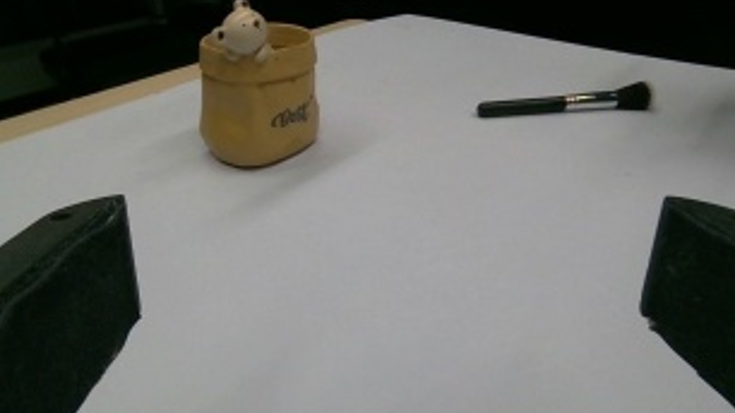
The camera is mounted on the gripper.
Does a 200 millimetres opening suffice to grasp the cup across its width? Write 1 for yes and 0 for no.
1
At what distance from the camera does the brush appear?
426 millimetres
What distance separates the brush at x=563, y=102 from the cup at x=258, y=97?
254 millimetres
